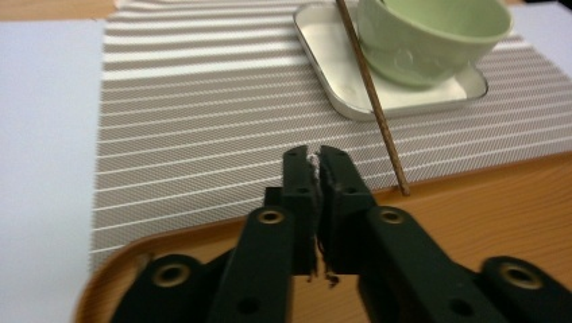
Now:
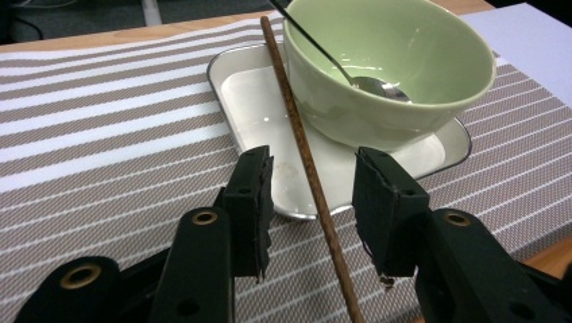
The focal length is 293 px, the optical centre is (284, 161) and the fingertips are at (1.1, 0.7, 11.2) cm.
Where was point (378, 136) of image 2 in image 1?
[419, 70]
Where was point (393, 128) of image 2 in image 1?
[431, 62]
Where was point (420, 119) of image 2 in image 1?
[453, 49]
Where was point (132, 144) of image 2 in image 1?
[237, 60]
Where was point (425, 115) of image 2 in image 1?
[458, 45]
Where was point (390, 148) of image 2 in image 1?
[425, 83]
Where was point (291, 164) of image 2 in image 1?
[351, 87]
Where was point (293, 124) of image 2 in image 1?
[358, 56]
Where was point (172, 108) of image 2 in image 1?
[265, 42]
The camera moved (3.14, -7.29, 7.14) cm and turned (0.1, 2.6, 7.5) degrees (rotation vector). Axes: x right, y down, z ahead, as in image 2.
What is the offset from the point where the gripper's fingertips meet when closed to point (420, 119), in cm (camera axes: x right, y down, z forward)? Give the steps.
Match in image 1: (453, 49)
Lens distortion: small
With the camera's turn undone = (453, 49) rotated by (-0.1, -2.6, -7.5) degrees = (420, 32)
Shift in y = 32 - 119 = -87 px
Pixels from centre = 32 - 161 = -129 px
Depth = (focal length * move down - pixels from centre * move ahead) / shift = (293 * (-7.29) - (-129) * 7.14) / (-87) = (-2135.97 - (-921.06)) / (-87) = -1214.91 / (-87) = 14.0 cm
Right of the camera = (x - centre x) * depth / focal length = (420 - 284) * 14.0 / 293 = 6.5 cm
Down from the camera = (y - centre y) * depth / focal length = (119 - 161) * 14.0 / 293 = -2.0 cm
Offset = (right, down, depth) - fingertips = (6.5, -2.0, 14.0) - (1.1, 0.7, 11.2) = (5.4, -2.7, 2.8) cm
Would closing now pinch that exact spot? no
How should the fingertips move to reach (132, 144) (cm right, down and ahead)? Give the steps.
Match in image 1: (237, 60)
Lens distortion: small
With the camera's turn undone = (237, 60) rotated by (-0.1, -2.6, -7.5) degrees = (210, 68)
Shift in x = 210 - 132 = 78 px
Pixels from centre = 210 - 284 = -74 px
Depth = (focal length * move right - pixels from centre * move ahead) / shift = (293 * 3.14 - (-74) * 7.14) / 78 = (920.02 - (-528.36)) / 78 = 1448.38 / 78 = 18.6 cm
Right of the camera = (x - centre x) * depth / focal length = (132 - 284) * 18.6 / 293 = -9.6 cm
Down from the camera = (y - centre y) * depth / focal length = (144 - 161) * 18.6 / 293 = -1.1 cm
Offset = (right, down, depth) - fingertips = (-9.6, -1.1, 18.6) - (1.1, 0.7, 11.2) = (-10.7, -1.8, 7.4) cm
Would closing now pinch that exact spot? no
